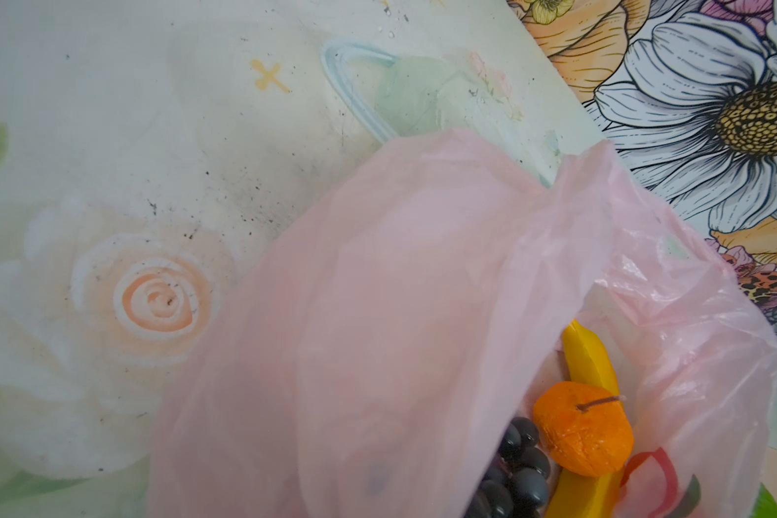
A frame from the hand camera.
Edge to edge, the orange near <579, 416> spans 5.2 centimetres.
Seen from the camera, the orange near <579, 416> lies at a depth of 21.0 centimetres.
